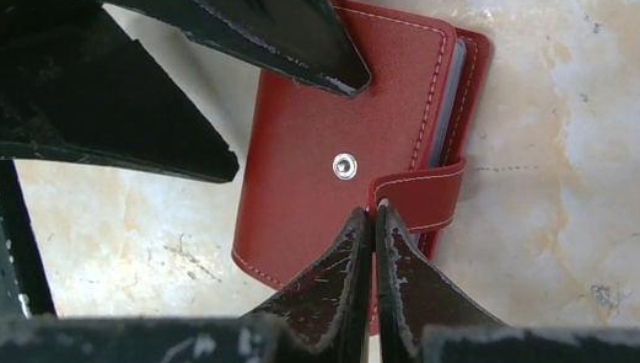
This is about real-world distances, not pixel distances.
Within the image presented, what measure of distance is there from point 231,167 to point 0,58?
0.270ft

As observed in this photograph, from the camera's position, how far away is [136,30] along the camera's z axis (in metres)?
0.236

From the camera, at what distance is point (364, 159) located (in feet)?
0.557

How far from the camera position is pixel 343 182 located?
0.575ft

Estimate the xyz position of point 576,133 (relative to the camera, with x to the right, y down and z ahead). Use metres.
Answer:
(0.085, -0.016, 0.165)

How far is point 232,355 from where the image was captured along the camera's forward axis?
0.034 meters

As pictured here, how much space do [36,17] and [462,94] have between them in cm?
14.2

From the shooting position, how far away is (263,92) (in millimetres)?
191

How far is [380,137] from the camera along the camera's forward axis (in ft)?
0.543

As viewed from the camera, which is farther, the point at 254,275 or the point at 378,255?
the point at 254,275

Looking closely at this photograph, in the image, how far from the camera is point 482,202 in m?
0.185

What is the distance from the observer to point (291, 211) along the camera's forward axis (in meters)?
0.189

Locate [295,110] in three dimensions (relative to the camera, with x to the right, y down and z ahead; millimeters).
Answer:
(-8, -24, 182)

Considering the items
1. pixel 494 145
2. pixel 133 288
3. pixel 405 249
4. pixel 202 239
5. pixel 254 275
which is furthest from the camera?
pixel 133 288

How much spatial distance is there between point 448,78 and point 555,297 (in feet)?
0.292

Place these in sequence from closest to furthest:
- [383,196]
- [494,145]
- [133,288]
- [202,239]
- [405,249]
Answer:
1. [405,249]
2. [383,196]
3. [494,145]
4. [202,239]
5. [133,288]

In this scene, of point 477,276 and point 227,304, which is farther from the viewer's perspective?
point 227,304

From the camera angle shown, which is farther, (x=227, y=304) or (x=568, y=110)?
(x=227, y=304)

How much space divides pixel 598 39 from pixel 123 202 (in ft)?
0.702

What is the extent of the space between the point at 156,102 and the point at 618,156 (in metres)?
0.164

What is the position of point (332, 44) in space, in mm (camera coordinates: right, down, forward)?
(4, -39, 152)

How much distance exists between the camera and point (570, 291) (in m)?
0.178

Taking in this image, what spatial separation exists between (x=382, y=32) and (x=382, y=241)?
73mm
